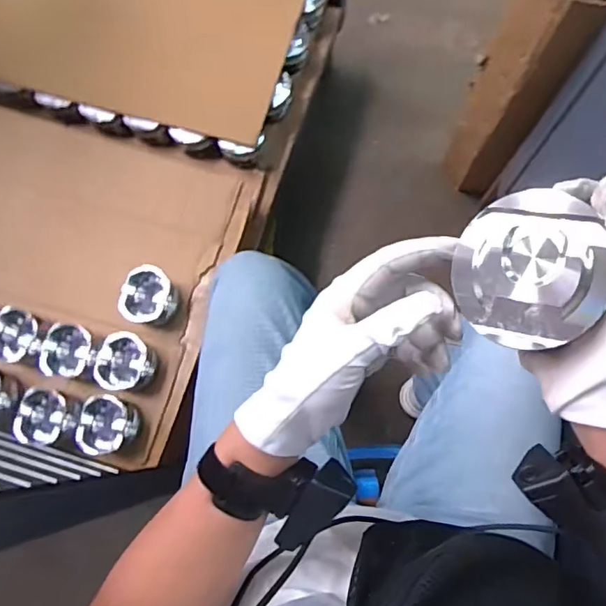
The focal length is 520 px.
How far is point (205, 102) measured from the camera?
1231 millimetres

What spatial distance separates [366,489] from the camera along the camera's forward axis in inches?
23.47

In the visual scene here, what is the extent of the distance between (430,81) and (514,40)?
554 millimetres

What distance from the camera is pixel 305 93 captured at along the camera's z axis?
1045 mm

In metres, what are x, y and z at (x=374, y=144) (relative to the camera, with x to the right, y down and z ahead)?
(0.171, -0.367, 1.247)

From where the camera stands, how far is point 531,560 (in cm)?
33.4

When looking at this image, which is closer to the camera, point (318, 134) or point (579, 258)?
point (579, 258)

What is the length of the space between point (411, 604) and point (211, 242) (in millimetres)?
723

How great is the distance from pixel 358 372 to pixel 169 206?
753 millimetres

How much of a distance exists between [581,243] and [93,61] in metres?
1.123

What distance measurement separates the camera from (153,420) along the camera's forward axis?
2.726 ft

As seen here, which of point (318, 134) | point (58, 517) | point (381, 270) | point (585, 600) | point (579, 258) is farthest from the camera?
point (318, 134)

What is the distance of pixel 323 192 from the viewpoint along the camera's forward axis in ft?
3.969

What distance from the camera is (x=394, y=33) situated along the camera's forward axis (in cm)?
126.5

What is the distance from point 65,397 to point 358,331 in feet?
2.208

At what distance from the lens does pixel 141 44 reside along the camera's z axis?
1.154 metres

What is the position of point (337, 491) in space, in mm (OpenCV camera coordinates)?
(23, 128, 337)

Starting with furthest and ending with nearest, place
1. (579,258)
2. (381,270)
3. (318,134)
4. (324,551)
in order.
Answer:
1. (318,134)
2. (324,551)
3. (381,270)
4. (579,258)

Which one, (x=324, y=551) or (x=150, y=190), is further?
(x=150, y=190)

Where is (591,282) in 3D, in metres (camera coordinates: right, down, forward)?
(0.147, -0.010, 0.255)

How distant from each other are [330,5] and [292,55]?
0.158 m

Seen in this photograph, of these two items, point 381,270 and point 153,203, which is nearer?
point 381,270

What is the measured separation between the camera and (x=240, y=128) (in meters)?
1.273
